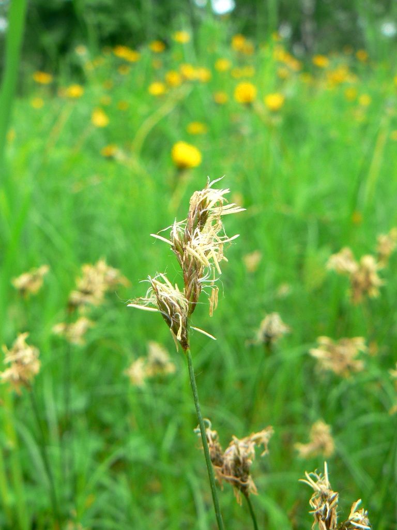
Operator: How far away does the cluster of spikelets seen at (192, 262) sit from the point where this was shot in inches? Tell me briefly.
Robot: About 5 inches.
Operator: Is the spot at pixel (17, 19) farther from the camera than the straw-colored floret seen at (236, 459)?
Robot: yes
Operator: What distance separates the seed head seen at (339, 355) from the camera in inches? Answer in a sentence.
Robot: The camera is 10 inches from the seed head seen at (339, 355).
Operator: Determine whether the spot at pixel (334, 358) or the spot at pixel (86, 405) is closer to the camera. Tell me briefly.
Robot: the spot at pixel (334, 358)
